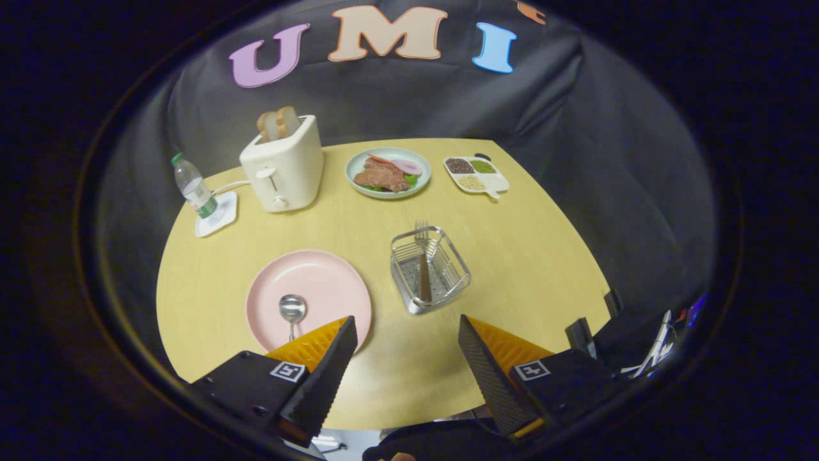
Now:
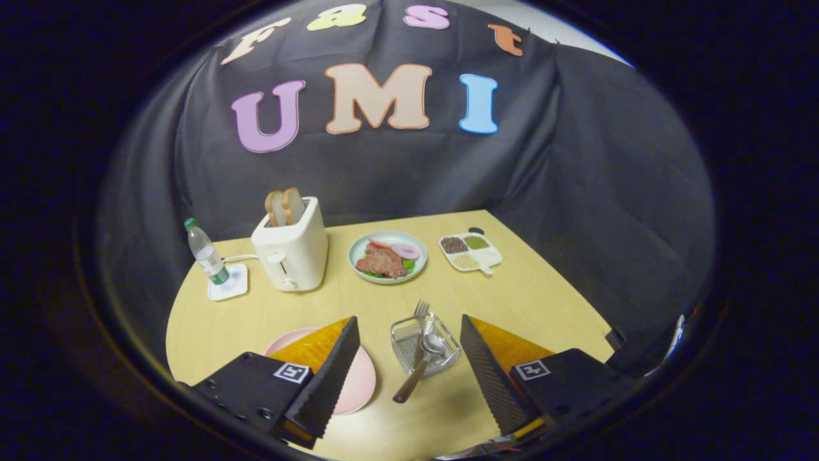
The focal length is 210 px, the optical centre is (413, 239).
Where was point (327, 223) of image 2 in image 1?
[324, 142]
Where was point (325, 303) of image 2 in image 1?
[318, 222]
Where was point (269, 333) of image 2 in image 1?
[259, 262]
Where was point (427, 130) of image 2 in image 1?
[437, 61]
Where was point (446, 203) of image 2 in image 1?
[452, 130]
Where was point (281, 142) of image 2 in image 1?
[278, 74]
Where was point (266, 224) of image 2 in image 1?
[257, 142]
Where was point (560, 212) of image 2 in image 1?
[568, 158]
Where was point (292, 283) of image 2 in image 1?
[283, 200]
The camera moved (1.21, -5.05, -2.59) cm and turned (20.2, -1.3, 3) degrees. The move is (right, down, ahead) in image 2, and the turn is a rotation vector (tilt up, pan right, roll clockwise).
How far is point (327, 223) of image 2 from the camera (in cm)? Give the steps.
In image 1: (324, 142)
Lens distortion: too large to triangulate
Depth by eye ≈ 76.3 cm
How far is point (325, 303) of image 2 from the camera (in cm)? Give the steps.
In image 1: (318, 222)
Lens distortion: too large to triangulate
Depth by eye ≈ 40.5 cm
